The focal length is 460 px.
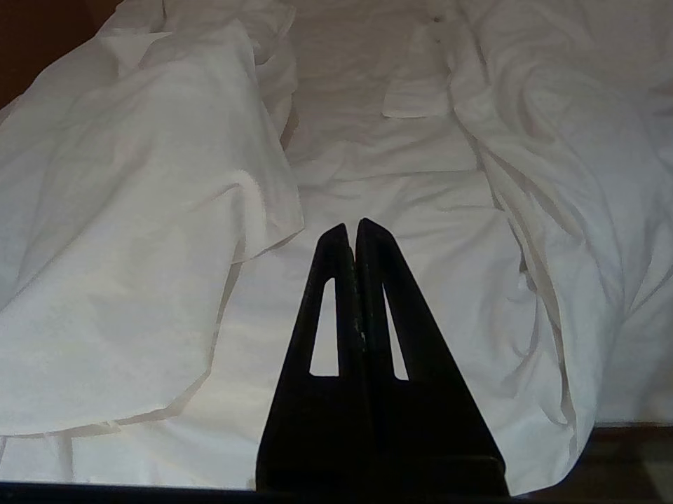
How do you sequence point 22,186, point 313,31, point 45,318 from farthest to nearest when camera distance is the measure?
1. point 313,31
2. point 22,186
3. point 45,318

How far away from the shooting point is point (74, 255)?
33.4cm

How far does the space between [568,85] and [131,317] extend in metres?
0.467

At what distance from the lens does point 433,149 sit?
0.490 metres

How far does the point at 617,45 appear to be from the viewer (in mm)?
599

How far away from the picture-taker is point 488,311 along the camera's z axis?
37.4cm

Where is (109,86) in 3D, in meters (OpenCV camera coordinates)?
(-0.200, -0.146, 0.392)

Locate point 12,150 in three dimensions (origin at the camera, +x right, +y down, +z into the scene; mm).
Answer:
(-325, -103, 441)

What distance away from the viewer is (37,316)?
33.7 centimetres

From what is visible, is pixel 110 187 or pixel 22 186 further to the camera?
pixel 22 186

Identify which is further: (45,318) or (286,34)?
(286,34)

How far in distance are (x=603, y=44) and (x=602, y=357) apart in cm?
44.5

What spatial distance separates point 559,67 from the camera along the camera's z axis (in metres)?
0.496

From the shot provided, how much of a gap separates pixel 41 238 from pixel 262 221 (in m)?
0.181

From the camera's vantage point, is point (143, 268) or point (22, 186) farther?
point (22, 186)

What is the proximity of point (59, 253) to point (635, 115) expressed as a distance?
0.517m

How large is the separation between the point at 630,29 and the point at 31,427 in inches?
31.66

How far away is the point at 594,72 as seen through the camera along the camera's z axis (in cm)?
51.8

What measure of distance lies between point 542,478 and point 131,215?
365 millimetres

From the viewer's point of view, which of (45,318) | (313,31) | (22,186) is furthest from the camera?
(313,31)

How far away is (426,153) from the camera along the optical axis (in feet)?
1.599

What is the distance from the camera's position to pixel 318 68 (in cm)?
70.1

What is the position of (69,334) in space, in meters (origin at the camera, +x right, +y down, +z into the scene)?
(-0.207, 0.064, 0.342)
